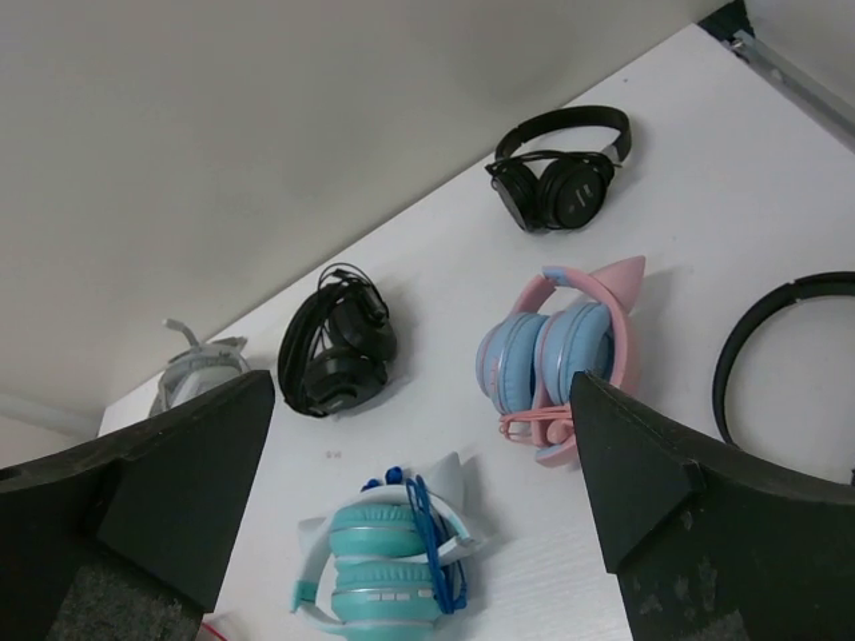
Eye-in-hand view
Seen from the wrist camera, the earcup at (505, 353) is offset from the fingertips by 5.7 centimetres to the right.
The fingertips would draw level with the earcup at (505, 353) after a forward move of 16.3 centimetres.
